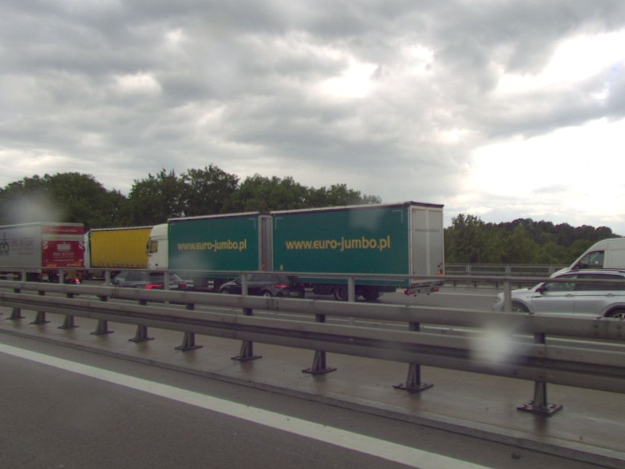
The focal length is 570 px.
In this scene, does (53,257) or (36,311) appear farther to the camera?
(53,257)

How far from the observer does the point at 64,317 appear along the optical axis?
36.7 ft

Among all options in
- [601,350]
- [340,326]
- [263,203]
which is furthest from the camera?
[263,203]

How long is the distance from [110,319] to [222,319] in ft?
12.6

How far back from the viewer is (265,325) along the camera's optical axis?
11959mm

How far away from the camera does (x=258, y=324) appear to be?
12.1m

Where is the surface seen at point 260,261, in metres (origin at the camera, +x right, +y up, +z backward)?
(-2.44, -1.25, -27.35)

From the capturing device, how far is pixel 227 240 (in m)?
29.1

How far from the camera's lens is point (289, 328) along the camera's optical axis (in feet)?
37.6

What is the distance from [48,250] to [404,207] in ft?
76.4

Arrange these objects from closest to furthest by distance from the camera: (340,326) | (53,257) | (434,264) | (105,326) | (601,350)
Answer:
1. (601,350)
2. (340,326)
3. (105,326)
4. (434,264)
5. (53,257)

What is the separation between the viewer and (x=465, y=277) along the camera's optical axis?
7.01 meters

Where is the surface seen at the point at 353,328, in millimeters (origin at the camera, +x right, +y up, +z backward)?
(717, -1591, -9825)

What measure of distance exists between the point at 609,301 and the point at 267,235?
16937 millimetres

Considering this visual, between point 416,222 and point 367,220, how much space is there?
2.33 meters

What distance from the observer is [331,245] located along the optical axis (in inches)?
956

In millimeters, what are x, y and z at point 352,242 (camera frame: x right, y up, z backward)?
(1681, -302, -23430)

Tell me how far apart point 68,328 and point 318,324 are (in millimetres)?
4796

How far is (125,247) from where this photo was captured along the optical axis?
43205mm

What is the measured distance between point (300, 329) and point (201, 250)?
20.2 metres

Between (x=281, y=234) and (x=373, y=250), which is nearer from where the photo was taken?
(x=373, y=250)

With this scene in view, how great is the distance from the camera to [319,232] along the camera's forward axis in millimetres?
24761
